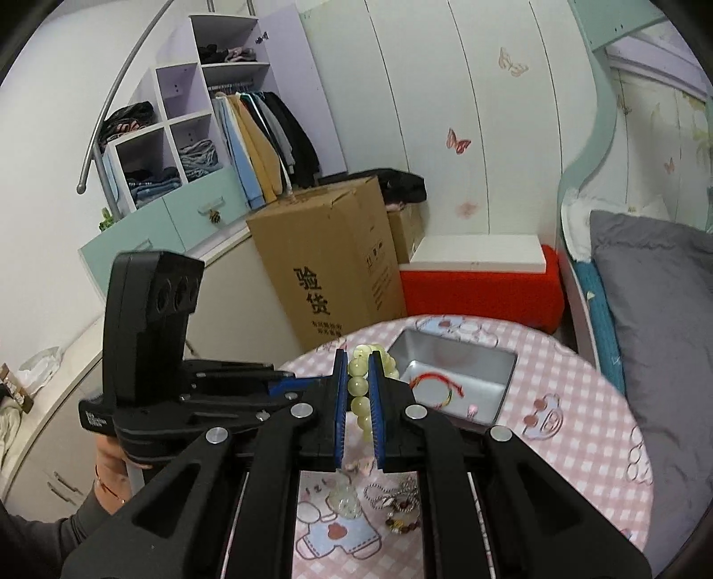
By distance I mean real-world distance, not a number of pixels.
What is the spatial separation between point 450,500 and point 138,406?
0.442ft

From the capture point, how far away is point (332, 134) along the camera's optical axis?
1.284 m

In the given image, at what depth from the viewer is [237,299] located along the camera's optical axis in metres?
1.018

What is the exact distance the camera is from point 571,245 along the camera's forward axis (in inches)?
34.90

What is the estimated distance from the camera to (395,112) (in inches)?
44.74

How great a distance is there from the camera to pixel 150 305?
99 mm

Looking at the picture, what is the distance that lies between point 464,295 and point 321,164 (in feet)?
3.250

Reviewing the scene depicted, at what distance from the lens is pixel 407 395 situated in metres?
0.089

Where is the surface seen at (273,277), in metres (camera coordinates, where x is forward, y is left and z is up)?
(1.116, 0.340, 0.057)

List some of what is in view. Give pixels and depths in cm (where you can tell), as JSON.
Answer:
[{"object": "red stool", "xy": [477, 285], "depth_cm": 110.1}, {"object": "pale green bead bracelet", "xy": [359, 392]}, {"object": "pale jade pendant", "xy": [346, 497], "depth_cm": 22.8}, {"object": "cardboard box", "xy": [330, 258], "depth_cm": 91.1}]

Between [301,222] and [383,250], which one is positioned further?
[383,250]

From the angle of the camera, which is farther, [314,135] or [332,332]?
[314,135]

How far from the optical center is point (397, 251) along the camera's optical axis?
48.19 inches

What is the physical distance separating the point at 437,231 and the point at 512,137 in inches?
25.84

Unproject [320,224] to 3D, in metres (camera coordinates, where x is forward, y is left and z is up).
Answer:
(0.839, 0.109, 0.206)

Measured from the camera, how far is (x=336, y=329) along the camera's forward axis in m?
1.116

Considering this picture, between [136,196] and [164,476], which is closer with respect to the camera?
[164,476]

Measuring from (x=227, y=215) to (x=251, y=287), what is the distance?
0.322 m
